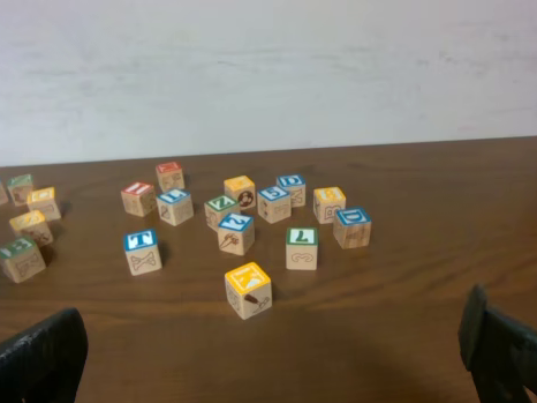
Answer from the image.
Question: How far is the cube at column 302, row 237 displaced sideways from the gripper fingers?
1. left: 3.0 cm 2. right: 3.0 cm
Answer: 2. right: 3.0 cm

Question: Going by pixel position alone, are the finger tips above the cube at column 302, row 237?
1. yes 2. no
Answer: 2. no

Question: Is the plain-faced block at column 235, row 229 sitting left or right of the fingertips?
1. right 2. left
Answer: 2. left

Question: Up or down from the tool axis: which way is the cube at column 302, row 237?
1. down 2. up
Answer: 1. down

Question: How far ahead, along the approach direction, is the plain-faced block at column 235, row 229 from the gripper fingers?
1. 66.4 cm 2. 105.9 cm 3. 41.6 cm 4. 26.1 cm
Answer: 4. 26.1 cm

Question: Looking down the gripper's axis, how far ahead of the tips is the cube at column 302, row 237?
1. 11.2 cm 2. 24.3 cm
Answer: 2. 24.3 cm

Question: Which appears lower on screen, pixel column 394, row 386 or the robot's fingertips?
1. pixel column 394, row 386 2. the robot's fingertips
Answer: 1. pixel column 394, row 386

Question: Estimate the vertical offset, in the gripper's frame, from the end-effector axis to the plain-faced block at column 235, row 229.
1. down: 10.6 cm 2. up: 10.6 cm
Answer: 1. down: 10.6 cm

